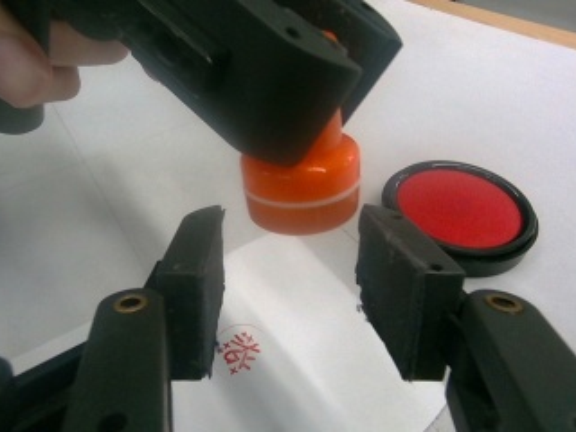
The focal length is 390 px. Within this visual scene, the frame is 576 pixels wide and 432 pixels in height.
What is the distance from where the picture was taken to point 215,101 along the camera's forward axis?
2.73 inches

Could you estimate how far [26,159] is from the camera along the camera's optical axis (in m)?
0.238

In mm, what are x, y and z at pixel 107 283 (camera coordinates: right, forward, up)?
(-83, 172, -31)

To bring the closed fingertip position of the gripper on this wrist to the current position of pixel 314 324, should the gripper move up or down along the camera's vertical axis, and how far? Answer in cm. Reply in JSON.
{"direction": "down", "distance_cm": 3.6}

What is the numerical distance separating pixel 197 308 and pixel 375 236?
0.044 m

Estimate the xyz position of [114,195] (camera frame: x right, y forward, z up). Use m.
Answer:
(-0.099, 0.214, 0.012)

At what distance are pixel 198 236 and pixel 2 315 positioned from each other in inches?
5.22

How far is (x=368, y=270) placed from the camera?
9.6 cm

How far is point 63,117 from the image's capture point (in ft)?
0.896

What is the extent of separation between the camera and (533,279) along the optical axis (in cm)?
17.6

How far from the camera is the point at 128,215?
0.203 m

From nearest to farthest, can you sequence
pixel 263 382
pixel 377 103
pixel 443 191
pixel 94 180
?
pixel 263 382 < pixel 443 191 < pixel 94 180 < pixel 377 103

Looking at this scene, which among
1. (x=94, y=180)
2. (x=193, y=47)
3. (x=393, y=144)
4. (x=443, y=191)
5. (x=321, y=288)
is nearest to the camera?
(x=193, y=47)

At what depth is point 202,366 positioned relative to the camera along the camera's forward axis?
7.5 centimetres

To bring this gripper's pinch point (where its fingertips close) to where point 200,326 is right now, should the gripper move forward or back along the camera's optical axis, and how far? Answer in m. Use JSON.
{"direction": "back", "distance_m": 0.040}

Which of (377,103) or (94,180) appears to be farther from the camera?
(377,103)

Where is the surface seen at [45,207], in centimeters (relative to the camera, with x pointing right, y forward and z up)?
(-13.5, 20.7, 0.5)

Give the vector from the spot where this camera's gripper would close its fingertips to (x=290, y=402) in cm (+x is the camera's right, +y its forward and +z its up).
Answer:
(0.1, 2.5, -5.7)

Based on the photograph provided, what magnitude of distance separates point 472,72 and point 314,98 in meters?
0.301

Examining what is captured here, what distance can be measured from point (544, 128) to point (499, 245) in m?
0.131

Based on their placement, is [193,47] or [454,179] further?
[454,179]

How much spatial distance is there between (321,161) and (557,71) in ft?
1.078

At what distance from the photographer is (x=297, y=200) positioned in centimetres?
8.0

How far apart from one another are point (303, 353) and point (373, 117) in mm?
177

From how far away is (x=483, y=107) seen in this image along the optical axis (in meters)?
0.279

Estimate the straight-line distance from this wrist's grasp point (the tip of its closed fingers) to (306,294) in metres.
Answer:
0.063
